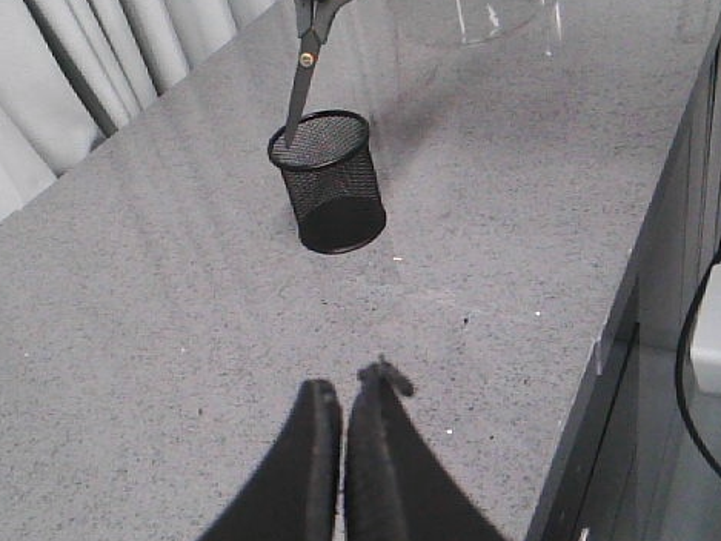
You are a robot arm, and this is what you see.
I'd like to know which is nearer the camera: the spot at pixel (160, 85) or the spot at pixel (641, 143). the spot at pixel (641, 143)
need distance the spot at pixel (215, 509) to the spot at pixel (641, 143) 48.3cm
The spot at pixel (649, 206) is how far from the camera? 63.1cm
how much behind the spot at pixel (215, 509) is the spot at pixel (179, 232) 23.7cm
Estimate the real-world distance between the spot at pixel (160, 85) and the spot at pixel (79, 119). 15.1cm
